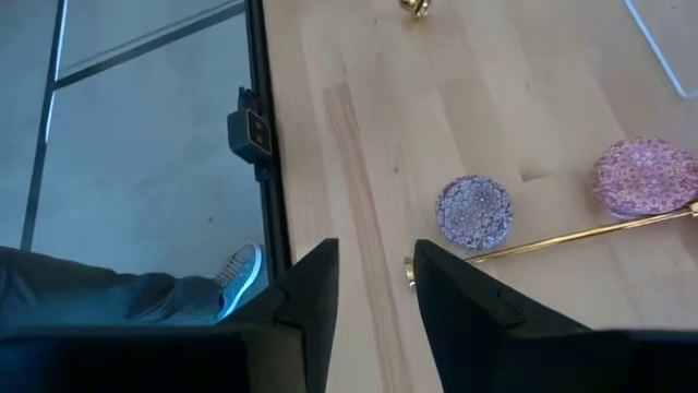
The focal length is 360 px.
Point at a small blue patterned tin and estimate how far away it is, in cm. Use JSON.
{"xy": [473, 201], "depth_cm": 29.6}
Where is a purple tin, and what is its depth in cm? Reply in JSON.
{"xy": [646, 170], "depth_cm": 26.6}
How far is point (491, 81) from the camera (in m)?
0.365
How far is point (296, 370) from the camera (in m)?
0.054
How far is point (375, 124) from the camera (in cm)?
38.8
